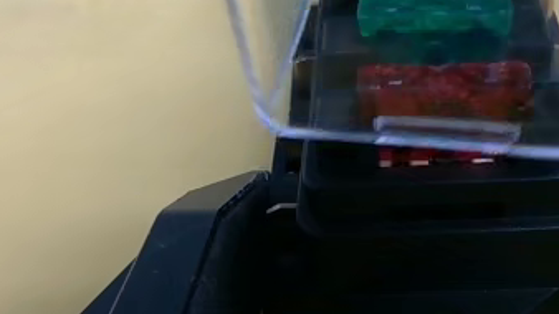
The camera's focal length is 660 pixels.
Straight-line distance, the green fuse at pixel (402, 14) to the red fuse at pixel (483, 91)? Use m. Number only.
0.015
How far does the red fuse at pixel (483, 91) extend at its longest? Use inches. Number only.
0.8
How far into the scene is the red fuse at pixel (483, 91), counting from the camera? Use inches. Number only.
3.1
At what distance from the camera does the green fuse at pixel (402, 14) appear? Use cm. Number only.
8.4
